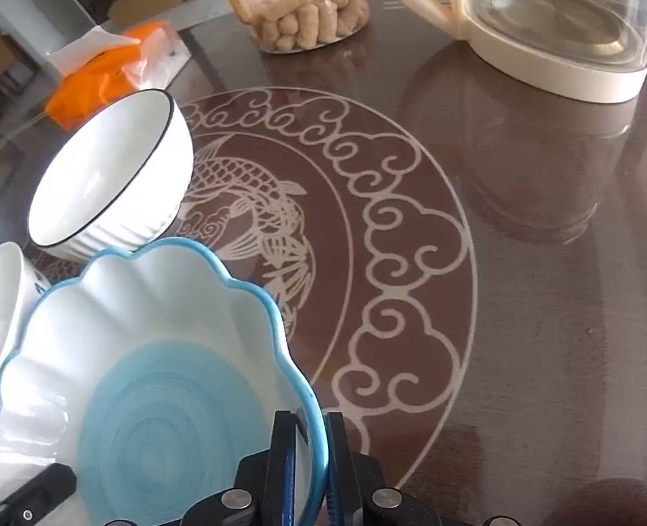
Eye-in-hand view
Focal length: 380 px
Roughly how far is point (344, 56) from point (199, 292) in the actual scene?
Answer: 8.3in
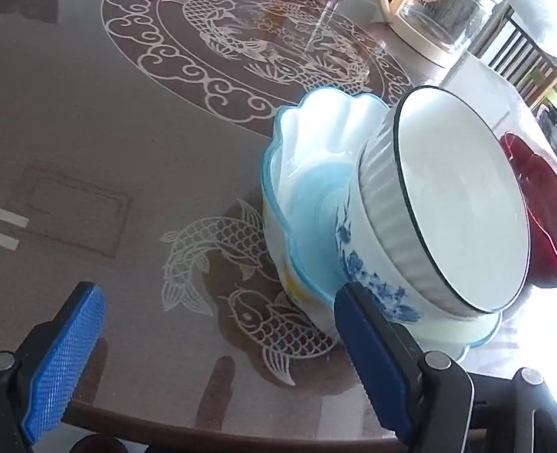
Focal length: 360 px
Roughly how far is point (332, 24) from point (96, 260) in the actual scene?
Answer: 15.9in
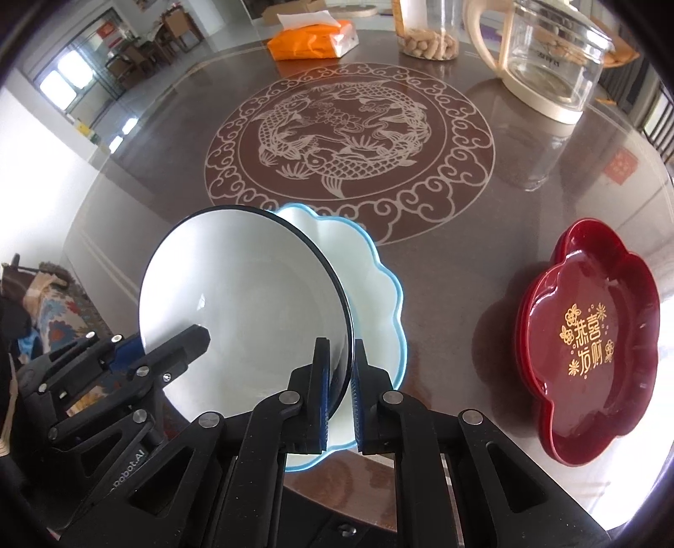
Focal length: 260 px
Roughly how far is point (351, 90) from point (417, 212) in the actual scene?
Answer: 8.3in
